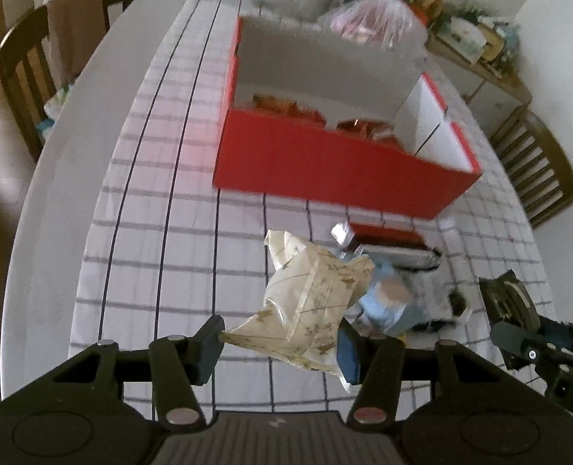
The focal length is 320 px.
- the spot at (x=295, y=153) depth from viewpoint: 27.2cm
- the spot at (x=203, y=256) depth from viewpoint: 27.7cm
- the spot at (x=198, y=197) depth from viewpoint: 30.6cm
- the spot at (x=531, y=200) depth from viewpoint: 94.9cm
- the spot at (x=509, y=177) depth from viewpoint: 105.5cm
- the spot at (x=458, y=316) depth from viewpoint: 32.6cm
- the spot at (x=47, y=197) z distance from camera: 25.4cm
